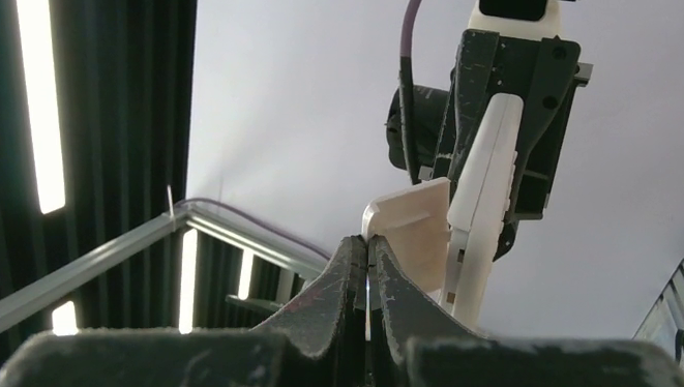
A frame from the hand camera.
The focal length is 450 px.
**The spot at pixel column 487, row 124 is less than 80 millimeters from camera, true?**
no

**What's the distance from my viewpoint to the spot at pixel column 216, row 13? In millimeters, please. Number only.**
821

**Check whether the distance from the camera to the spot at pixel column 583, row 116 is below 400 millimeters.**
no

**what depth is the spot at pixel column 159, row 67 at
In millimeters, please. Number only.**
2316

**How far off is the spot at pixel column 498, row 41 from whoever took this picture? In millimeters, please. Number only.**
246

